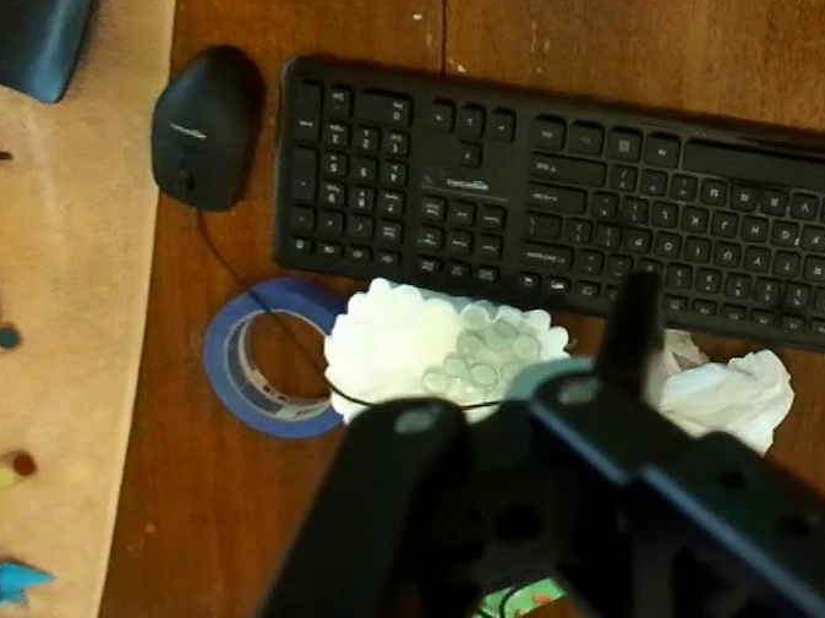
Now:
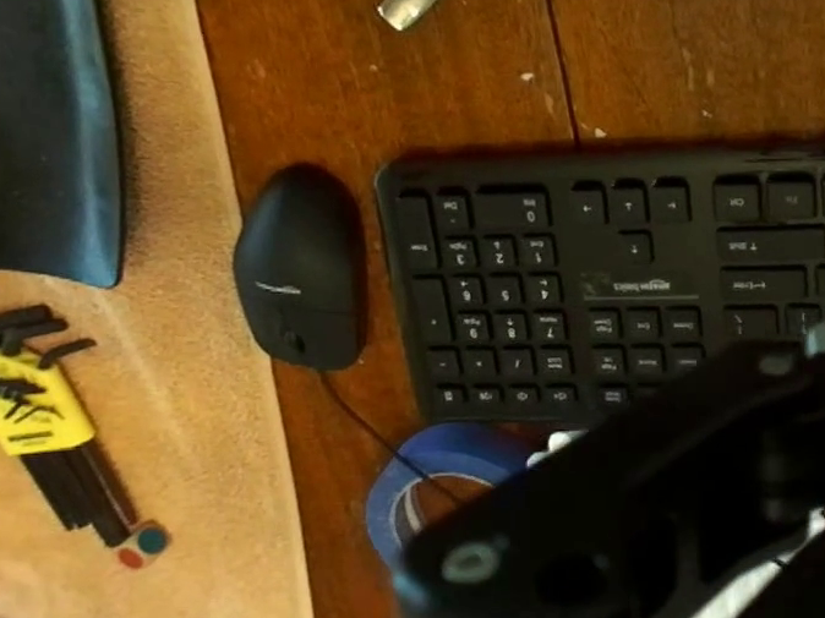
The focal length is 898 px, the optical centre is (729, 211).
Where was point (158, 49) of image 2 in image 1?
out of view
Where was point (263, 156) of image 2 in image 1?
[201, 33]
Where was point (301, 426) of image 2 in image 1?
[168, 259]
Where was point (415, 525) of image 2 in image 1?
[242, 352]
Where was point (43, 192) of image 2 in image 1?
[17, 20]
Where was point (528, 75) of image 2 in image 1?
[418, 16]
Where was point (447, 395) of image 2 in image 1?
[299, 244]
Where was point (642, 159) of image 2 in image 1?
[487, 92]
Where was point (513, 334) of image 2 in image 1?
[362, 204]
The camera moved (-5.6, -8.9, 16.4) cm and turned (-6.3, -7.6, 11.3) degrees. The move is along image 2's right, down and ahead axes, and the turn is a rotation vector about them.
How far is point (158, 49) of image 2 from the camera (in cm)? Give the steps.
Same point in image 1: out of view, so can't triangulate
Depth by eye ~ 40.9 cm
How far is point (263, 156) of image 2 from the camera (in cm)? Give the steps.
Same point in image 1: (201, 33)
Lens distortion: small
Corrected for the turn = (201, 33) rotated by (6.3, 7.6, -11.3) degrees = (309, 36)
Shift in y = 36 - 156 = -120 px
Pixels from centre = 36 - 211 = -175 px
Depth = (focal length * move down - pixels from centre * move ahead) / shift = (898 * (-8.9) - (-175) * 16.4) / (-120) = (-7992.2 - (-2870)) / (-120) = -5122.2 / (-120) = 42.7 cm
